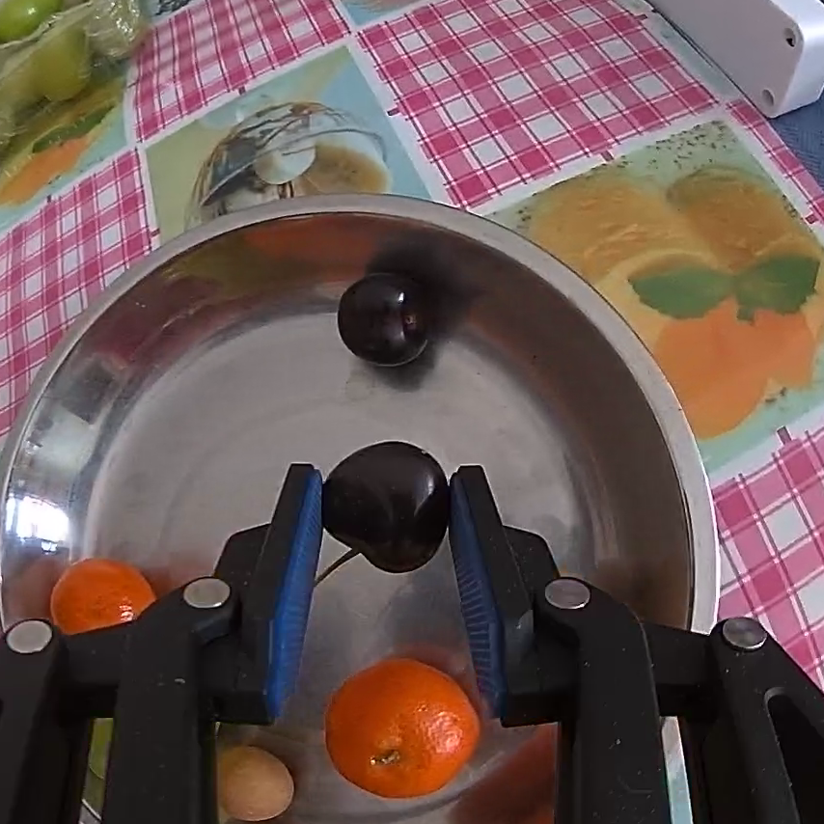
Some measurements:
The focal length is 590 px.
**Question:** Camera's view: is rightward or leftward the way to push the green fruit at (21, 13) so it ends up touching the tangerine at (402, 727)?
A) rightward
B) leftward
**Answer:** A

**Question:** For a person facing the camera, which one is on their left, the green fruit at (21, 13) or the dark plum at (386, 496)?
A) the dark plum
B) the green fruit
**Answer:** A

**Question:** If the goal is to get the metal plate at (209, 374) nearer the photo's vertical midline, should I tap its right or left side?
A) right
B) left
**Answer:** B

